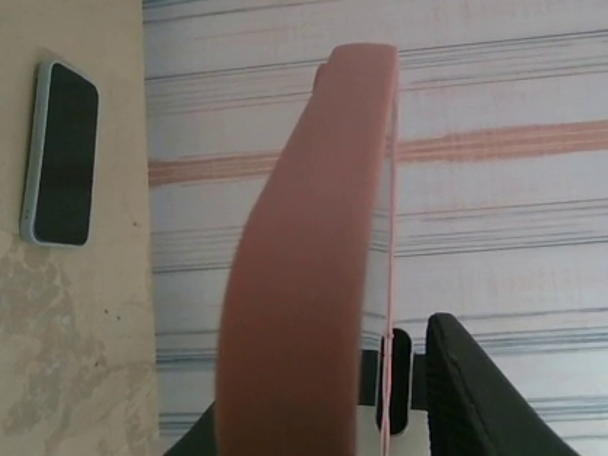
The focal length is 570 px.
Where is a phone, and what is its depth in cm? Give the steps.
Location: (63, 150)
Edges: (53, 246), (70, 65)
Size in pixels = √((70 - 53)² + (246 - 65)²) = 182 px
Physical size ≈ 15.2 cm
Distance from the camera = focal length × physical size / size in pixels = 570 × 15.2 / 182 = 47.6 cm
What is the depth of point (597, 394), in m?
0.620
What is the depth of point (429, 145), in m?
0.663
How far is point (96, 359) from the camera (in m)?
0.503
